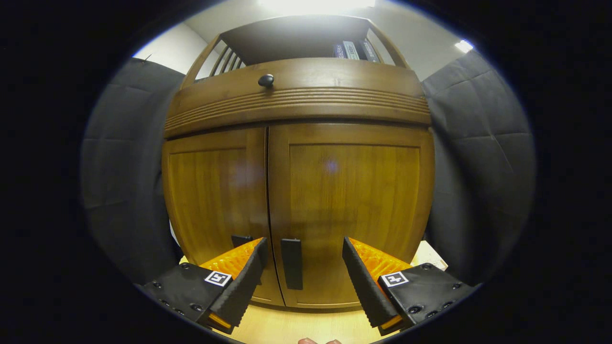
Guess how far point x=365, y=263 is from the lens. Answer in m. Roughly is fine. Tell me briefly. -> From where the picture was taken, point x=365, y=263 is about 0.09 meters away.
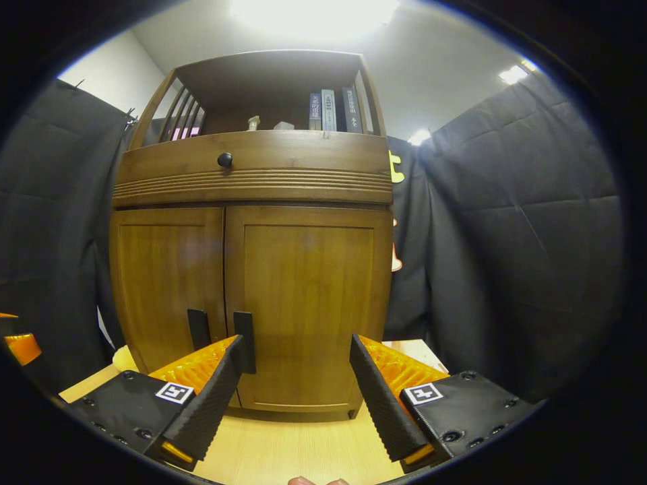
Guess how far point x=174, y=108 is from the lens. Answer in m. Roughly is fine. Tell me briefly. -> From where the picture was taken, point x=174, y=108 is about 0.41 meters away.
